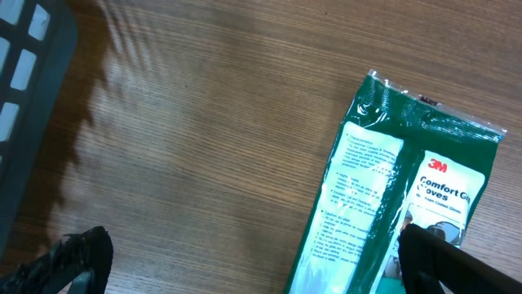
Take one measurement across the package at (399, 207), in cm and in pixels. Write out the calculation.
Actual span ~ 12.6 cm
Edges: (323, 179), (464, 231)
Span in pixels = sqrt((464 - 323)**2 + (231 - 179)**2) = 150 px
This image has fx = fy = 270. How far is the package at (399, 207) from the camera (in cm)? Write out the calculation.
Distance = focal length * actual span / span in pixels = 270 * 12.6 / 150 = 22.7 cm
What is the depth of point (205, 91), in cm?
23.2
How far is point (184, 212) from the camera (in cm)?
22.7
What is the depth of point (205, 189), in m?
0.228
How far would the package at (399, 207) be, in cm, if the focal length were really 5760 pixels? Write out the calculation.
Distance = focal length * actual span / span in pixels = 5760 * 12.6 / 150 = 483.8 cm
